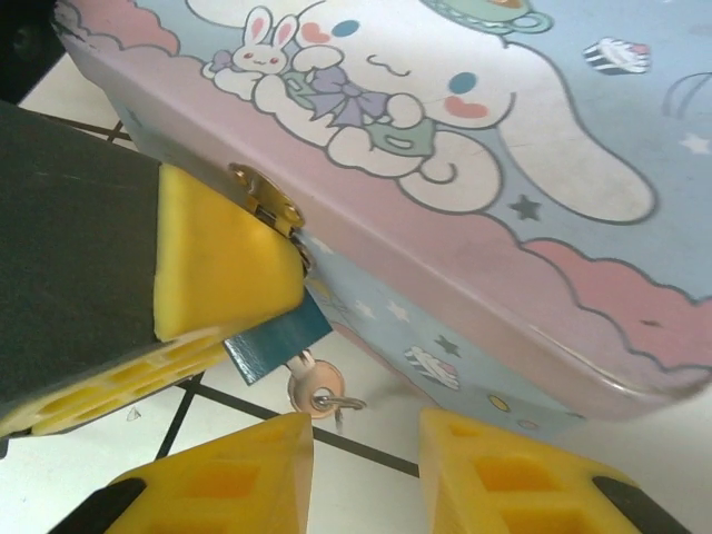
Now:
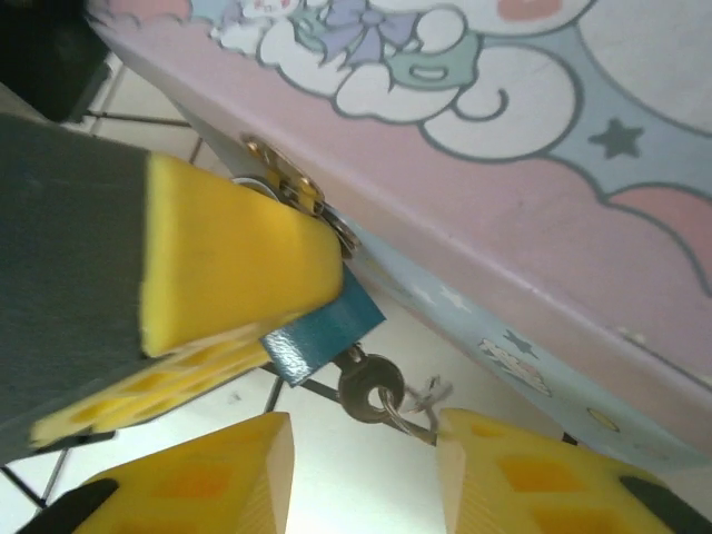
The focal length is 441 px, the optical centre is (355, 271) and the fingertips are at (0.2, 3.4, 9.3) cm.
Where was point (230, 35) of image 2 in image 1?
[224, 78]
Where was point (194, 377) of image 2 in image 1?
[155, 375]
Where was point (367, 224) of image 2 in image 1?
[343, 248]
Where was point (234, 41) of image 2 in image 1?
[228, 84]
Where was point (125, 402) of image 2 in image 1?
[92, 395]
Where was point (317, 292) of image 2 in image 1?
[287, 299]
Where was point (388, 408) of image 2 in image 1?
[331, 406]
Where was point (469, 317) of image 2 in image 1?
[406, 328]
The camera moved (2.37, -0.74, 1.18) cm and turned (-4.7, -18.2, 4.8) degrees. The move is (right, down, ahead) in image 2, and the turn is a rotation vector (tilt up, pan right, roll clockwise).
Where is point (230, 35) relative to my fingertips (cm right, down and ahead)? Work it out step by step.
Match in image 1: (224, 78)
Lens distortion: small
Corrected for the turn = (224, 78) rotated by (4.7, 18.2, -4.8) degrees = (349, 49)
Disparity in x = 349 - 230 = 119 px
Pixels from centre = 349 - 355 = -6 px
Depth = (focal length * move right - pixels from centre * move ahead) / disparity = (441 * 2.37 - (-6) * 1.18) / 119 = (1045.17 - (-7.08)) / 119 = 1052.25 / 119 = 8.8 cm
Right of the camera = (x - centre x) * depth / focal length = (230 - 355) * 8.8 / 441 = -2.5 cm
Down from the camera = (y - centre y) * depth / focal length = (35 - 271) * 8.8 / 441 = -4.7 cm
From the fingertips = (right, down, depth) - fingertips = (-2.5, -4.7, 8.8) - (0.2, 3.4, 9.3) = (-2.7, -8.1, -0.5) cm
Between the fingers? no
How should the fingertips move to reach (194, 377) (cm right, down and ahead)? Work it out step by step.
Match in image 1: (155, 375)
Lens distortion: small
Corrected for the turn = (155, 375) rotated by (4.7, 18.2, -4.8) degrees = (316, 340)
Disparity in x = 316 - 194 = 122 px
Pixels from centre = 316 - 355 = -39 px
Depth = (focal length * move right - pixels from centre * move ahead) / disparity = (441 * 2.37 - (-39) * 1.18) / 122 = (1045.17 - (-46.02)) / 122 = 1091.19 / 122 = 8.9 cm
Right of the camera = (x - centre x) * depth / focal length = (194 - 355) * 8.9 / 441 = -3.2 cm
Down from the camera = (y - centre y) * depth / focal length = (377 - 271) * 8.9 / 441 = 2.1 cm
From the fingertips = (right, down, depth) - fingertips = (-3.2, 2.1, 8.9) - (0.2, 3.4, 9.3) = (-3.4, -1.3, -0.4) cm
Between the fingers? maybe
